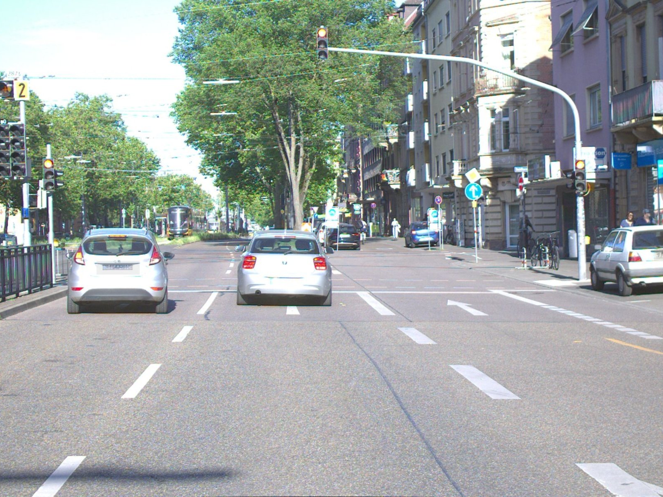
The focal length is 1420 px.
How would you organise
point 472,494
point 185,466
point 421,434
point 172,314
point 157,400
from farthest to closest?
point 172,314, point 157,400, point 421,434, point 185,466, point 472,494

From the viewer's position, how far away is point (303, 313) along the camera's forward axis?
2396cm

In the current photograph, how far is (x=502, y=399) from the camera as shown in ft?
40.8

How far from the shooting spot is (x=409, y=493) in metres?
8.21

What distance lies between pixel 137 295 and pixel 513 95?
161ft

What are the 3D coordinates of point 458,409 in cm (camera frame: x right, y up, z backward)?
(105, -132, -1170)

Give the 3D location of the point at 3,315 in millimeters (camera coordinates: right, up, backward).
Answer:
(-5000, -1019, -21597)

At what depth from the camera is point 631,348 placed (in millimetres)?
18063

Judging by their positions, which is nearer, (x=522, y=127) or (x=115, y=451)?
(x=115, y=451)

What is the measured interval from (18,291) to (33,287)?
1669 mm

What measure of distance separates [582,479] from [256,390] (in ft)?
15.6

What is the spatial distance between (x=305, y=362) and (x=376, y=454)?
594 centimetres

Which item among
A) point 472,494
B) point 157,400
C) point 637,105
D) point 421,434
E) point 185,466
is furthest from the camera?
point 637,105

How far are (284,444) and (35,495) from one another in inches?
90.4

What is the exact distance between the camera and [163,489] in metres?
8.25

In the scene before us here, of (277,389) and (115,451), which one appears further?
(277,389)

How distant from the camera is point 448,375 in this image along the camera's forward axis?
1437cm

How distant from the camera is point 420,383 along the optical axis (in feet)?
44.5

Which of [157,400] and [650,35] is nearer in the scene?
[157,400]

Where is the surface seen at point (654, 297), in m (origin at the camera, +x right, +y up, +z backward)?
(6.46, -0.99, -28.49)

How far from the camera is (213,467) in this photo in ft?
29.7

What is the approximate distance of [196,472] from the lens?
8905mm

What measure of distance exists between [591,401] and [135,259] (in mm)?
12309
